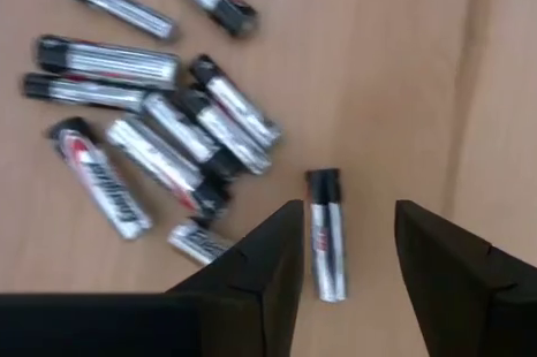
- Given the slim battery at (82, 59), is the silver battery at (193, 240) down or up from it in the picture?
- down
- Which way must the silver battery at (193, 240) move to reach the slim battery at (82, 59), left or right?
- left
